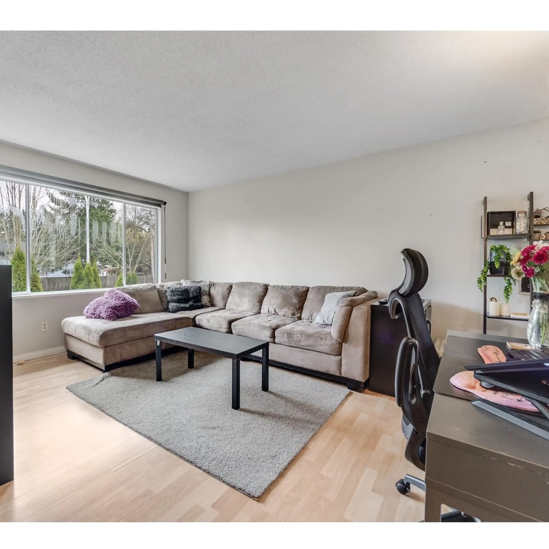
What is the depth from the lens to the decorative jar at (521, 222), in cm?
258.0
